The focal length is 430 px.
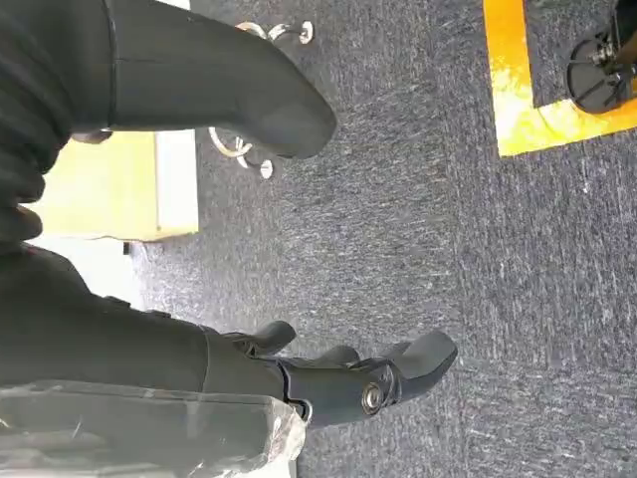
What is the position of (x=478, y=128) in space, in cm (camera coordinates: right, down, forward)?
(24.1, -16.6, 63.7)

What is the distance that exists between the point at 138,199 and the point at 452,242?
97.7cm

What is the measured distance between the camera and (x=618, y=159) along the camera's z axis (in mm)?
502

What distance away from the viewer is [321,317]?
0.90 metres

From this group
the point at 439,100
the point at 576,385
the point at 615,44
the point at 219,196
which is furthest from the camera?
the point at 219,196

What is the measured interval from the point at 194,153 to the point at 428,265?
883 millimetres

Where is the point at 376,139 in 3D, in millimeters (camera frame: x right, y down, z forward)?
(107, -181, 783)

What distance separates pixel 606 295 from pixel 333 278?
48.4cm

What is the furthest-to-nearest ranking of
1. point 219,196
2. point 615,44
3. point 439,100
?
point 219,196, point 439,100, point 615,44

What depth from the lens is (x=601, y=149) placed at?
20.31 inches

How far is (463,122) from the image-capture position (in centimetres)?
65.5

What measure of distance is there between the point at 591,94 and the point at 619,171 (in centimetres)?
10.2

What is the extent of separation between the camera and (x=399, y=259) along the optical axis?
74.9 cm

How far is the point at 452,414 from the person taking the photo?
0.68 metres

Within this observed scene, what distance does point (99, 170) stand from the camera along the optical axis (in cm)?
121.5

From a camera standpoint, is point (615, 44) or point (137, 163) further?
point (137, 163)

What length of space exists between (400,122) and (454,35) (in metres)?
0.16

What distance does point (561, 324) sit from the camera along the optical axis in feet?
1.81

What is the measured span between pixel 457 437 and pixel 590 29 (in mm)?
611

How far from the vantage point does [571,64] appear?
20.78 inches

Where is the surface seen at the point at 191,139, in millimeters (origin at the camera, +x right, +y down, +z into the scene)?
(-383, -301, 1327)

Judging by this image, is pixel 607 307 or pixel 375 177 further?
pixel 375 177

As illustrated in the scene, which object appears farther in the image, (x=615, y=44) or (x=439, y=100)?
(x=439, y=100)
